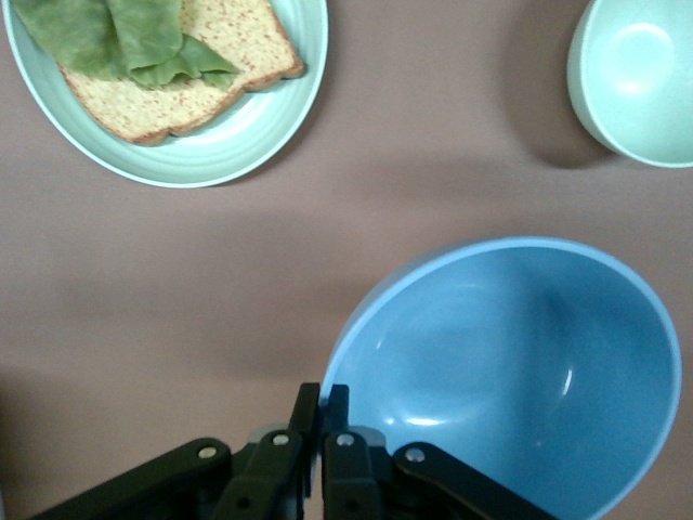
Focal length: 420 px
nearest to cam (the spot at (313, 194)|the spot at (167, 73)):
The spot at (167, 73)
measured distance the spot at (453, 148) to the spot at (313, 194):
11 cm
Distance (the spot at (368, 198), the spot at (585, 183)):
16 cm
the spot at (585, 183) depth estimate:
31 cm
